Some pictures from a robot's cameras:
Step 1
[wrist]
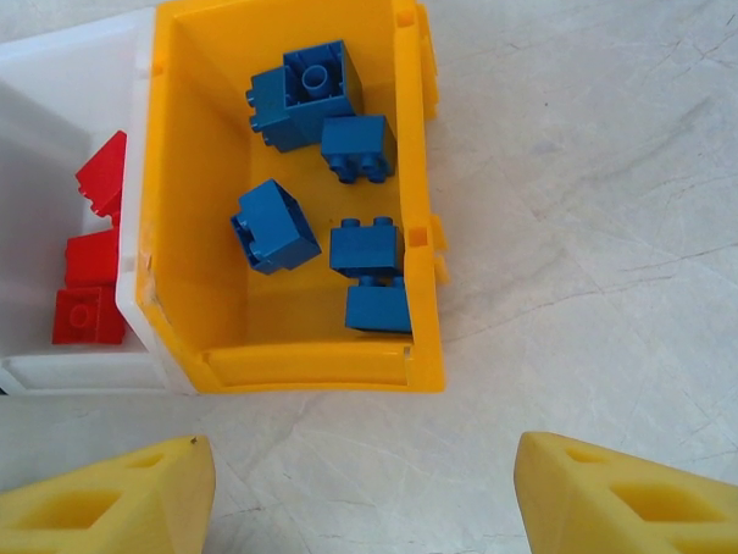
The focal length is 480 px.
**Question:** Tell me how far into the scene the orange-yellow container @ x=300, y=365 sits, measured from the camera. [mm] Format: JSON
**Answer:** {"value_mm": 211}

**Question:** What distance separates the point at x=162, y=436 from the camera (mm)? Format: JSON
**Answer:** {"value_mm": 267}

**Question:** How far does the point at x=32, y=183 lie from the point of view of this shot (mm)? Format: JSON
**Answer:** {"value_mm": 271}

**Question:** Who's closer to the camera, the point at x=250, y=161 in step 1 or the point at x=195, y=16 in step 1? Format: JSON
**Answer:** {"value": "point at x=195, y=16 in step 1"}

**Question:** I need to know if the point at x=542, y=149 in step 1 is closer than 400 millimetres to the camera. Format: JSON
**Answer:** {"value": true}

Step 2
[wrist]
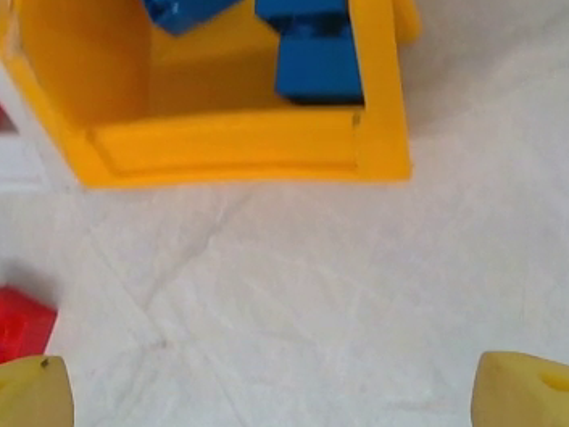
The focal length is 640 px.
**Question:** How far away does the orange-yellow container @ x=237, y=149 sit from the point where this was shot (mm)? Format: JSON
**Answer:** {"value_mm": 205}

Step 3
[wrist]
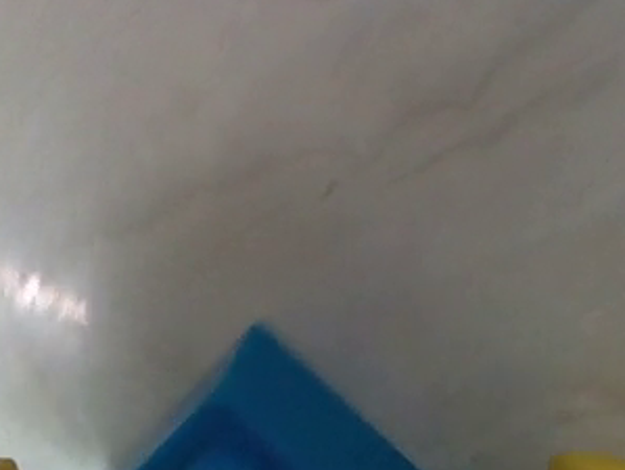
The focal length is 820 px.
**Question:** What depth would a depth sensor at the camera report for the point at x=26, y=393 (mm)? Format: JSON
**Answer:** {"value_mm": 110}

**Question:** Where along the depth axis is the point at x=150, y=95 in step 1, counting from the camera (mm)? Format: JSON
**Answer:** {"value_mm": 210}

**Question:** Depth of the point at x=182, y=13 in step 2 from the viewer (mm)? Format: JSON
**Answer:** {"value_mm": 220}

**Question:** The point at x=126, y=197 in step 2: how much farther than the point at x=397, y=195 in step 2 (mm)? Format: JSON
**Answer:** {"value_mm": 35}

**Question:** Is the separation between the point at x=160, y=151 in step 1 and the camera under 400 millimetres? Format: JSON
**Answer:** {"value": true}

